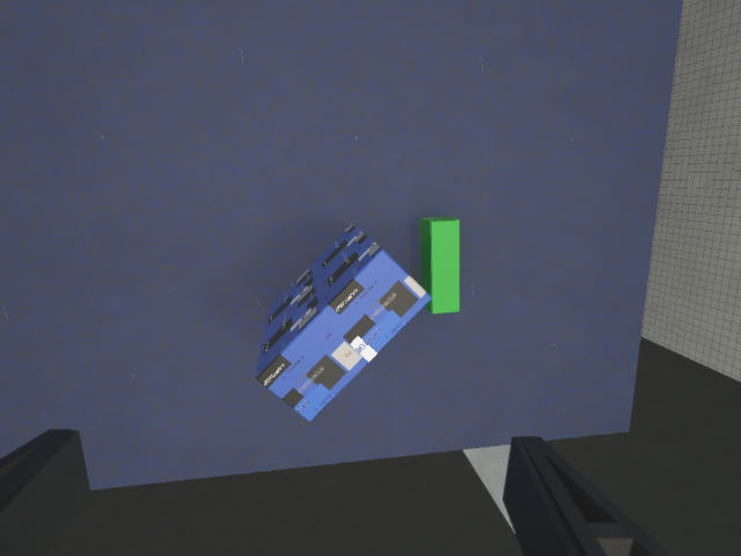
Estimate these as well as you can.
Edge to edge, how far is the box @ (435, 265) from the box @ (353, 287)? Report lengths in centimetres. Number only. 3
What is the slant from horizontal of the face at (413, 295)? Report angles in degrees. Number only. 0
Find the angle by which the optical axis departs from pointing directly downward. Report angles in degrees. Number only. 16
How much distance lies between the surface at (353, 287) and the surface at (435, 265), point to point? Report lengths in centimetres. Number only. 12
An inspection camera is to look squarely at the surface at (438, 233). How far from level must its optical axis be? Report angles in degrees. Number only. 89
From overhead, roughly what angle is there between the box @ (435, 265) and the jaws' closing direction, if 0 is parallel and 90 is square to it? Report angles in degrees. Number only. 86
